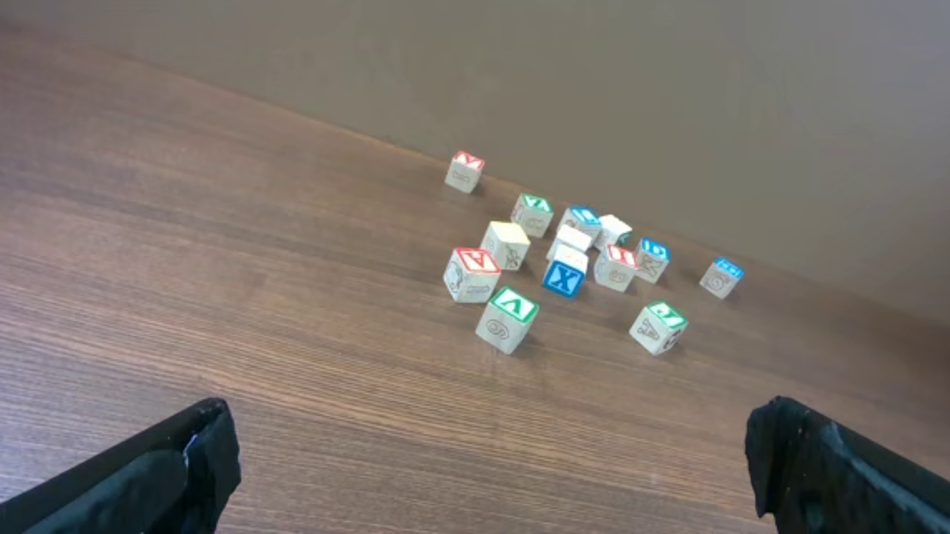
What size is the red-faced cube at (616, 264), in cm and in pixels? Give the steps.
Actual size ≈ 3.9 cm
Edge pixels: (606, 286), (624, 249)
Apparent size = sqrt((624 - 606)^2 + (286 - 249)^2) = 41 px
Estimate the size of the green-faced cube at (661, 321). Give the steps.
Actual size ≈ 3.9 cm
Edge pixels: (644, 345), (672, 308)
Apparent size = sqrt((672 - 644)^2 + (345 - 308)^2) = 46 px
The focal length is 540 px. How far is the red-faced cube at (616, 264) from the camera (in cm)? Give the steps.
Distance from the camera = focal length * actual size / apparent size = 540 * 3.9 / 41 = 51.4 cm
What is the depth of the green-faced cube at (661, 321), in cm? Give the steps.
Distance from the camera = focal length * actual size / apparent size = 540 * 3.9 / 46 = 45.8 cm
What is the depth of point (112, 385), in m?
0.257
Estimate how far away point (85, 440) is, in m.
0.233
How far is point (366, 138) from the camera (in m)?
0.596
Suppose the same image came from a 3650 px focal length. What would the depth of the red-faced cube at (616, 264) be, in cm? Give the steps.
Distance from the camera = focal length * actual size / apparent size = 3650 * 3.9 / 41 = 347.2 cm
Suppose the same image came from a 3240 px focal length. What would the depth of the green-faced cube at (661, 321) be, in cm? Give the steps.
Distance from the camera = focal length * actual size / apparent size = 3240 * 3.9 / 46 = 274.7 cm
